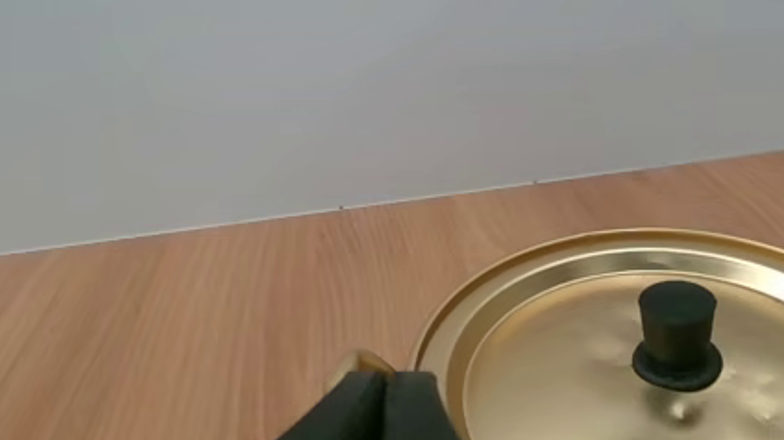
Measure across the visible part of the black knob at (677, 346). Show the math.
Actual size: about 3.3 cm
Endpoints: (677, 281), (677, 391)
Size in pixels = 391 - 281 = 110 px
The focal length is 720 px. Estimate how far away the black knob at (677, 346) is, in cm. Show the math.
Distance from the camera = focal length * actual size / size in pixels = 720 * 3.3 / 110 = 21.6 cm
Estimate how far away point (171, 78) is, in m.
0.437
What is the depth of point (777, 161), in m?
0.515
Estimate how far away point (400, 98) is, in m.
0.467
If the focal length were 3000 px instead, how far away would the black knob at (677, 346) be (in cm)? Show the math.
Distance from the camera = focal length * actual size / size in pixels = 3000 * 3.3 / 110 = 90.0 cm
